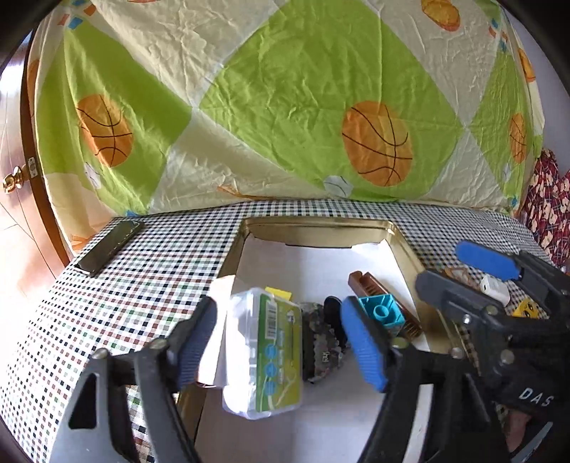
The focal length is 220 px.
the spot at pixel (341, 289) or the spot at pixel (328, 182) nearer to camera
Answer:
The spot at pixel (341, 289)
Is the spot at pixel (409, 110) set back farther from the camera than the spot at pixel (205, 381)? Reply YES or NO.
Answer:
YES
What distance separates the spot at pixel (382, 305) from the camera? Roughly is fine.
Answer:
About 16 cm
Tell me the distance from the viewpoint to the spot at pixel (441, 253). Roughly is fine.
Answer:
About 28 cm
